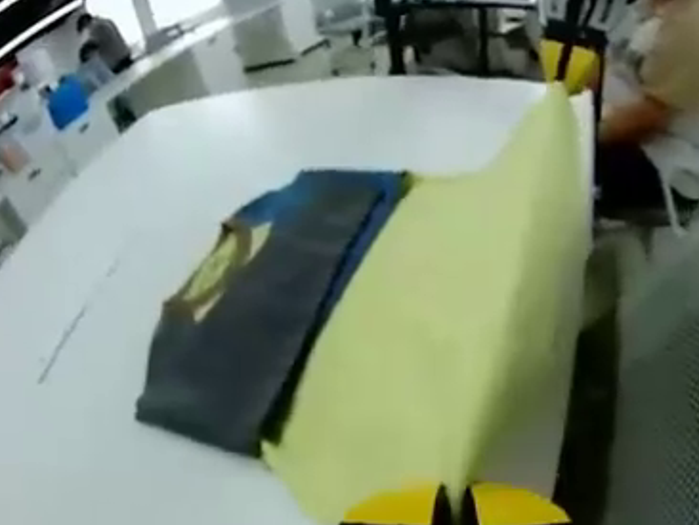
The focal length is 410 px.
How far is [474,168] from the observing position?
0.436m

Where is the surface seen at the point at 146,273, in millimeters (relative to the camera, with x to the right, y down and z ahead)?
(-265, 6, 477)

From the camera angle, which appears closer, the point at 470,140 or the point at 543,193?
the point at 543,193

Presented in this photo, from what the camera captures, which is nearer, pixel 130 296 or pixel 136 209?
pixel 130 296

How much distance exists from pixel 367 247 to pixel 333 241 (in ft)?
0.118

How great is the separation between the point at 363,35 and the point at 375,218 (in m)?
3.049

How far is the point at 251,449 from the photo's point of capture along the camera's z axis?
0.263 metres

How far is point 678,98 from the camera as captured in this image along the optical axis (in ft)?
1.918

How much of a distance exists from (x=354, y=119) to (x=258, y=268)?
0.325m

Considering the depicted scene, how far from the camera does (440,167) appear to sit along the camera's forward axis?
45.5cm

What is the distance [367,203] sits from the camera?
1.362 ft

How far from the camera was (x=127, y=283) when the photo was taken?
1.571 feet

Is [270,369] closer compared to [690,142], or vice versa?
[270,369]

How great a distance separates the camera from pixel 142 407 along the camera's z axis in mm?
321

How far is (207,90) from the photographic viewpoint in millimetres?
2782

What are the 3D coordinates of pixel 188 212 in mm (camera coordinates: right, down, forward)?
(-234, -74, 548)

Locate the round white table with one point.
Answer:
(54, 493)

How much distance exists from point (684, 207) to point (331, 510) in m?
1.054
